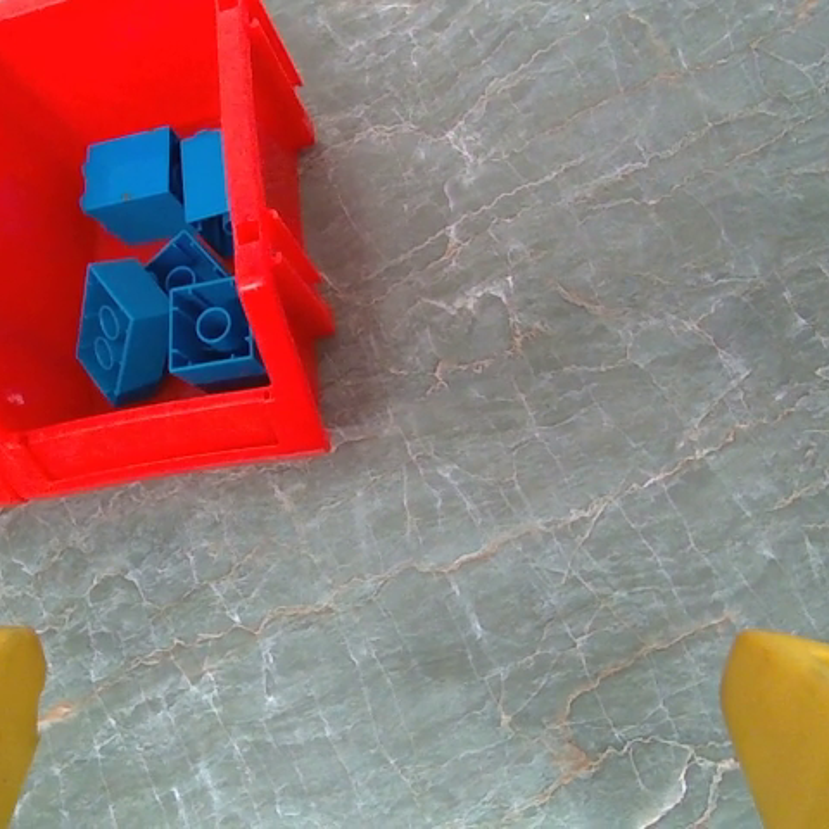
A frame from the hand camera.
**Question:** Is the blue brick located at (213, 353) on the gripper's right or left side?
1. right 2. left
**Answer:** 2. left

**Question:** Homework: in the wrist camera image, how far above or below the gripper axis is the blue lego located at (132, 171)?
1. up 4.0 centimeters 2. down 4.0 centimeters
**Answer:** 1. up 4.0 centimeters

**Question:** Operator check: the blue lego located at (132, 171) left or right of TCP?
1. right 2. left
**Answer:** 2. left

